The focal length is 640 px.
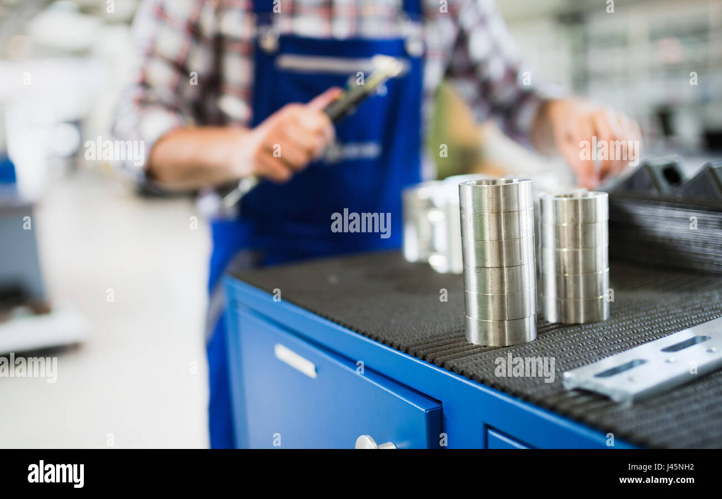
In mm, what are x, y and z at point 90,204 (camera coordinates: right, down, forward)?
(-4060, -670, 9547)

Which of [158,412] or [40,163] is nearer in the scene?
[158,412]

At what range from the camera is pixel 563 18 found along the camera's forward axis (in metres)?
7.43

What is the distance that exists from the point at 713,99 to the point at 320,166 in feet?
17.6

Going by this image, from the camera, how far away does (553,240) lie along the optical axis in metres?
0.76

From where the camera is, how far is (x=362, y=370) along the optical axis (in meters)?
0.79

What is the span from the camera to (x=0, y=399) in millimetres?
2529

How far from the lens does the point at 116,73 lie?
35.2 feet

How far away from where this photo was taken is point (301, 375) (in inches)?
36.6

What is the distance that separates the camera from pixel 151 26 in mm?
1401

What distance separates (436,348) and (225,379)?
28.3 inches

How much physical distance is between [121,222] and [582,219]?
7485 mm

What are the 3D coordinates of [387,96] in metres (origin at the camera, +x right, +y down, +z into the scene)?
(0.06, -0.36, 1.52)

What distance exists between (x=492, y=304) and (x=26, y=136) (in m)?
17.3

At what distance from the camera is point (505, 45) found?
5.29 ft

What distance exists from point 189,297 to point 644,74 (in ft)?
16.1

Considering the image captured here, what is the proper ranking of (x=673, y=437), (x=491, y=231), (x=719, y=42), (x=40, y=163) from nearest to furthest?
(x=673, y=437), (x=491, y=231), (x=719, y=42), (x=40, y=163)

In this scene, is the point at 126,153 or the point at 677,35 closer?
the point at 126,153

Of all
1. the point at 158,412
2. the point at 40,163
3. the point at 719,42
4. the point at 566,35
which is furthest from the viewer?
the point at 40,163

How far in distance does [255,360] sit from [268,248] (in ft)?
1.30

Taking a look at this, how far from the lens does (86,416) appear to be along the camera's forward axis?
2.38 m

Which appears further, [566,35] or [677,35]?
[566,35]

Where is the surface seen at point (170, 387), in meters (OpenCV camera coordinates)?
(-0.81, 0.58, 2.71)
